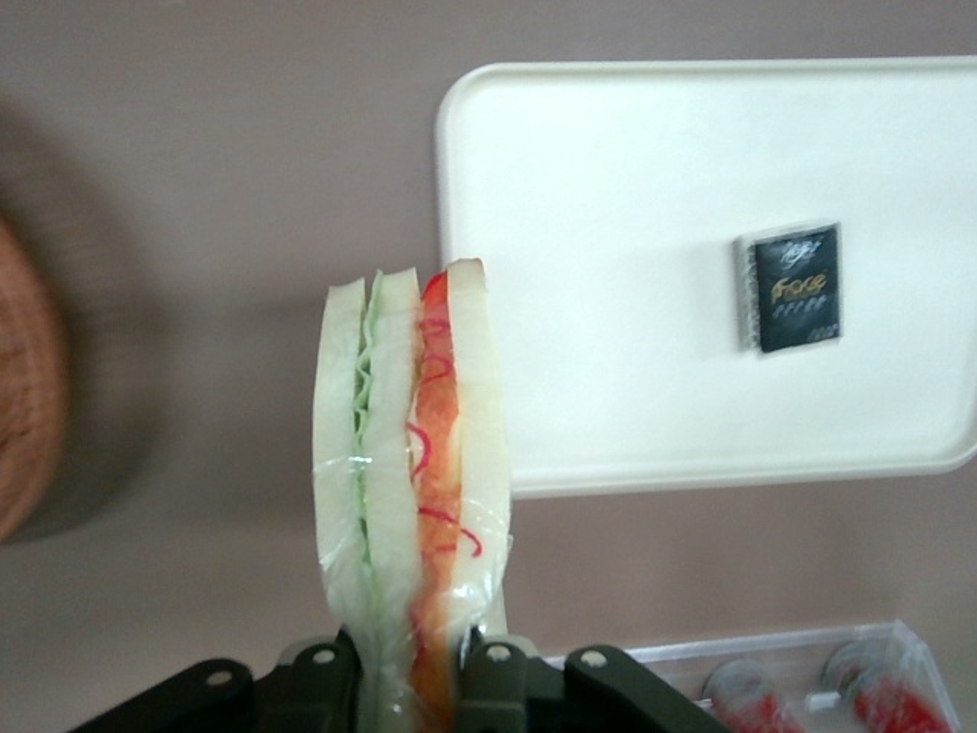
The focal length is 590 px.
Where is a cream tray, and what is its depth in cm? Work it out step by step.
Position in the image: (609, 170)
Opposite edges: (705, 64), (712, 487)
Span in pixels = √((712 - 705)² + (487 - 64)²) = 423 px
True span ≈ 27.2 cm
Distance from the camera = focal length × true span / span in pixels = 590 × 27.2 / 423 = 37.9 cm
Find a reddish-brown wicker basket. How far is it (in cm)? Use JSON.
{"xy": [23, 403], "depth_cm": 31.4}
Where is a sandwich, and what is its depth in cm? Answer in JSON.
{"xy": [409, 460], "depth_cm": 14.0}
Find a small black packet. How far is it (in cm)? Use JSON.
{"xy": [791, 287], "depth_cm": 34.5}
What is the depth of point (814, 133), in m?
0.35
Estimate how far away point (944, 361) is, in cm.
40.1
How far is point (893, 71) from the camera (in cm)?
34.6
